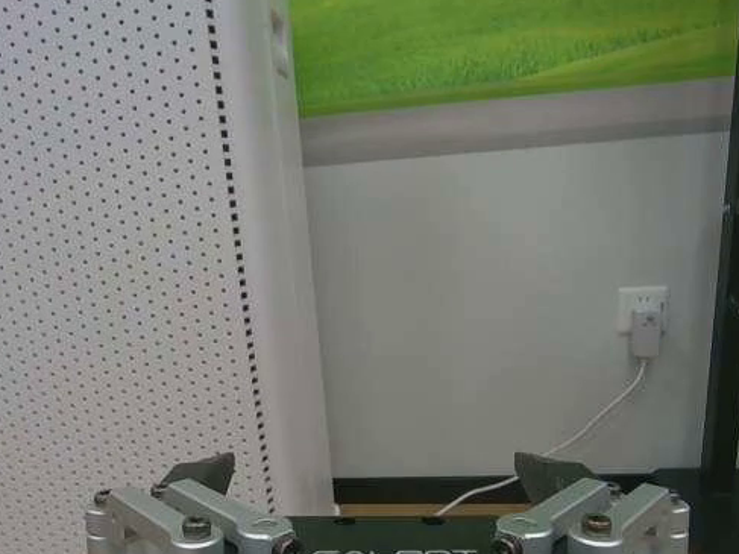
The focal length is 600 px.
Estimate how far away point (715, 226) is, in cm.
102.3
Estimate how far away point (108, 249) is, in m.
0.641
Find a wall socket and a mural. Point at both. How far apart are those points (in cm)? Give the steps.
Wall socket: pixel (638, 296), depth ≈ 106.3 cm
Mural: pixel (398, 31), depth ≈ 99.5 cm
Offset in the image plane ≈ 61.9 cm
Depth offset = 106.3 - 99.5 = 6.8 cm
Distance = √(offset in the image plane² + depth offset²) = √(61.9² + 6.8²) = 62.3 cm
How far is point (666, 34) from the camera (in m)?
0.950
